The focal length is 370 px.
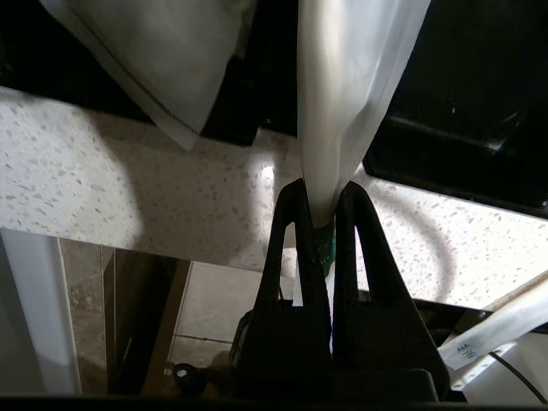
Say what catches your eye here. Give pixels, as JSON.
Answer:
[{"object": "long clear toothbrush packet", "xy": [350, 86]}]

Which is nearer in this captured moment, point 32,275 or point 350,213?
point 350,213

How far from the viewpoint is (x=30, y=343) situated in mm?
712

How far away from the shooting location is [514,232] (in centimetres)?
21.4

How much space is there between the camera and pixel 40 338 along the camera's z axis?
71.0 cm

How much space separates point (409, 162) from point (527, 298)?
183 millimetres

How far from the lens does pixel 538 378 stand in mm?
408

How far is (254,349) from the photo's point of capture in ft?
0.25

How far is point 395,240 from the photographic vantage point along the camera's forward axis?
0.718 ft

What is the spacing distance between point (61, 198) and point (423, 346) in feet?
0.64

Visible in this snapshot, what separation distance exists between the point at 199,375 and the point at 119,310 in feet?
4.60

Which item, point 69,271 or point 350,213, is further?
point 69,271

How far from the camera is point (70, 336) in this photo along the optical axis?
2.377ft

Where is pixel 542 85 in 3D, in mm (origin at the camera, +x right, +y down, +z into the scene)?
(112, -50, 149)

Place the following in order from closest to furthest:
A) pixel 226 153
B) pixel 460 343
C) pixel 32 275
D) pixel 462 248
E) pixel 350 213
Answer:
pixel 350 213, pixel 226 153, pixel 462 248, pixel 460 343, pixel 32 275

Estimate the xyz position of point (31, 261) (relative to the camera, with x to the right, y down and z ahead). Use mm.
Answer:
(-363, 84, 570)

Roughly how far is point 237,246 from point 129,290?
0.77 m

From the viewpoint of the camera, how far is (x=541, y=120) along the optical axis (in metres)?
0.15
